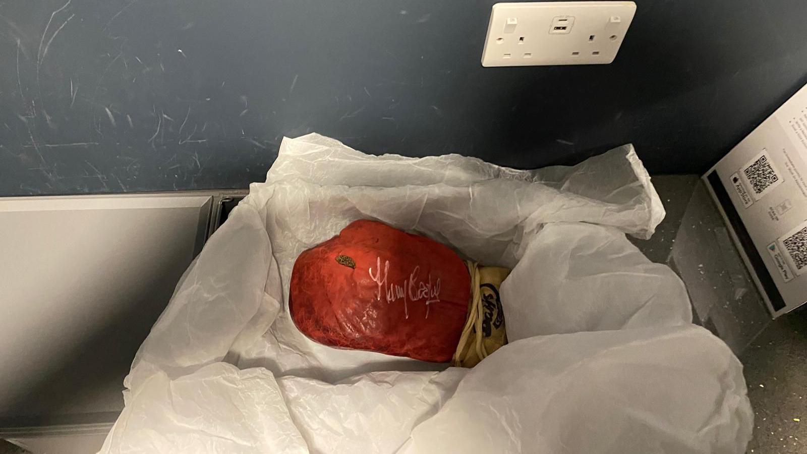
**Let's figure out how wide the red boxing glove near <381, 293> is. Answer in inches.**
5.3 in

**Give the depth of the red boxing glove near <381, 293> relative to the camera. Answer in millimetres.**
730 mm

